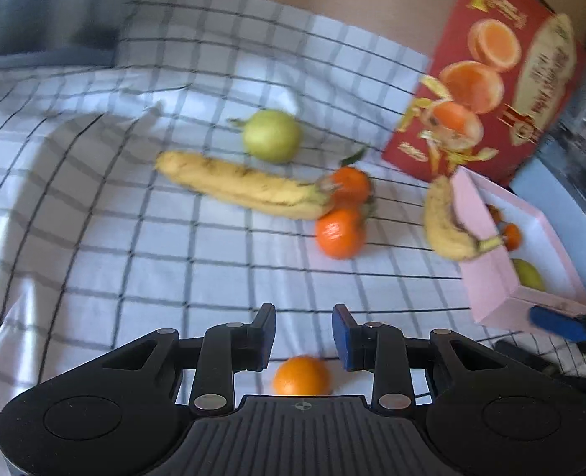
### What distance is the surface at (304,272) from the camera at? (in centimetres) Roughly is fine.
26 cm.

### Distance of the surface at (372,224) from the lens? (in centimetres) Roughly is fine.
33 cm.

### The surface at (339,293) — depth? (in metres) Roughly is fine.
0.25 m.

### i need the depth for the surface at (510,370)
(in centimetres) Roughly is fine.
6 cm.

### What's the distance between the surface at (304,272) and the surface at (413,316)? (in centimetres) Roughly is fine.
11 cm.

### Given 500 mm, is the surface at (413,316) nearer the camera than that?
Yes.

